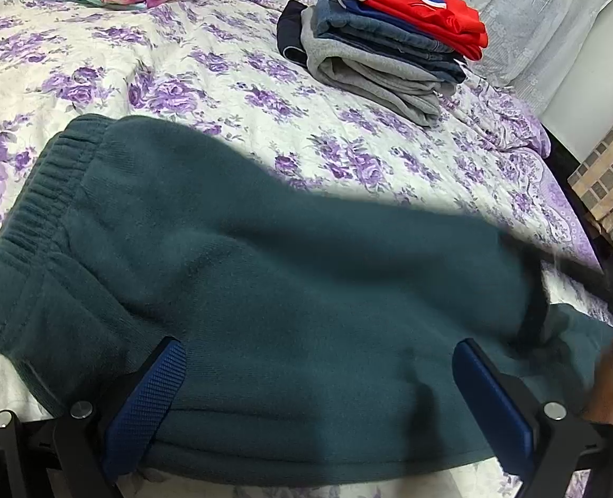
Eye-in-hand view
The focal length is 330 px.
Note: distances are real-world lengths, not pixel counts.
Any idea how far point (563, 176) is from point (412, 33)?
0.702 metres
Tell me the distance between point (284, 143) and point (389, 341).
0.158 metres
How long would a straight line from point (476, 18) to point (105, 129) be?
0.518 metres
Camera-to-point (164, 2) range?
0.275 metres
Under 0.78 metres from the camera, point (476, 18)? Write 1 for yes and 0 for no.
1
